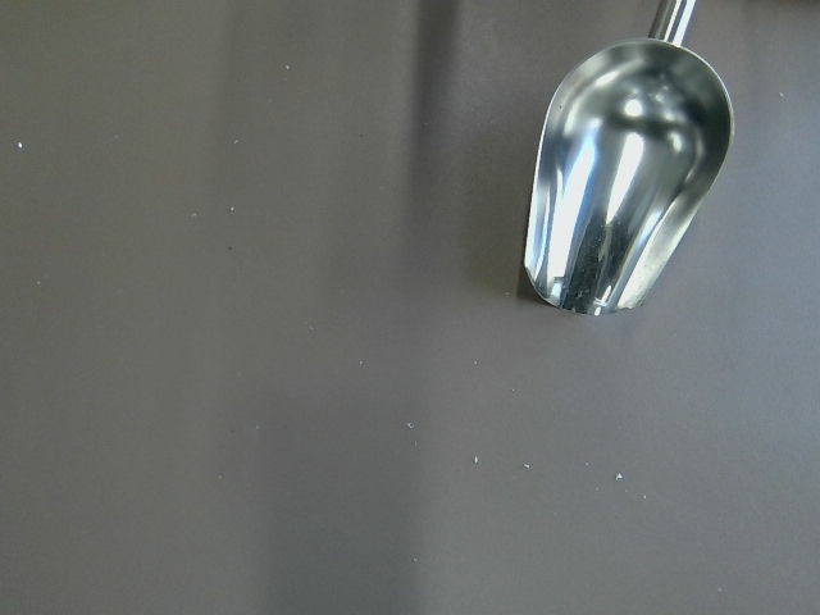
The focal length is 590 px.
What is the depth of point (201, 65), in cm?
37.1
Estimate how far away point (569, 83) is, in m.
0.316
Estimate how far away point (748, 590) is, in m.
0.325
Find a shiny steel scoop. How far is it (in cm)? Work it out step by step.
Location: (624, 178)
Opposite edges: (543, 299), (684, 48)
Size in pixels = √((684 - 543)² + (299 - 48)²) = 288 px
Real size ≈ 14.8 cm
Depth = focal length · real size / size in pixels = 590 · 14.8 / 288 = 30.3 cm
